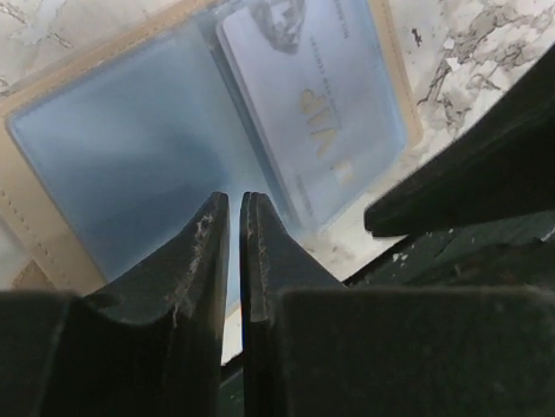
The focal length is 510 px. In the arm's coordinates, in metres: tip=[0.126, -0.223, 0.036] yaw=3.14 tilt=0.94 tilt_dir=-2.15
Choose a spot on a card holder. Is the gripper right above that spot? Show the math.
Card holder: pixel (246, 97)
Going straight down, the gripper lands at: (190, 186)
Error right in the image ≈ 0.022 m
Error up in the image ≈ 0.029 m
Image right, in the arm's axes = (cos(yaw), sin(yaw)) = (cos(3.14), sin(3.14)) = (-1.000, 0.002)
Image up, in the arm's axes = (-sin(yaw), cos(yaw)) = (-0.002, -1.000)
Move = error right × image right + error up × image up = 0.022 × (-1.000, 0.002) + 0.029 × (-0.002, -1.000) = (-0.022, -0.029) m
Goal = tip + move = (0.126, -0.223) + (-0.022, -0.029) = (0.104, -0.252) m
Length of the move = √((-0.022)² + (-0.029)²) = 0.036 m
Lined up (within 0.02 m)? 0.036 ≥ 0.02, so no
